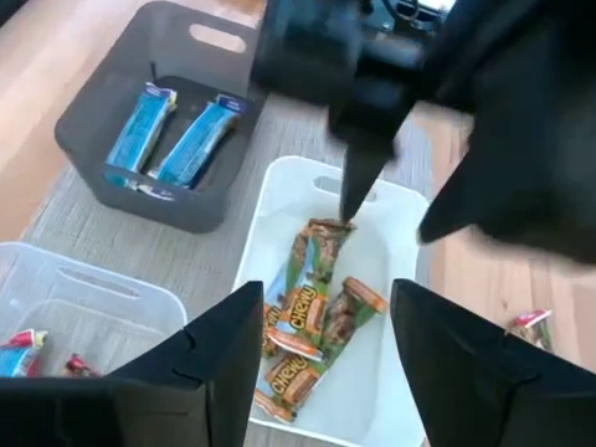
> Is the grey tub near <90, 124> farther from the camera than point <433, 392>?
Yes.
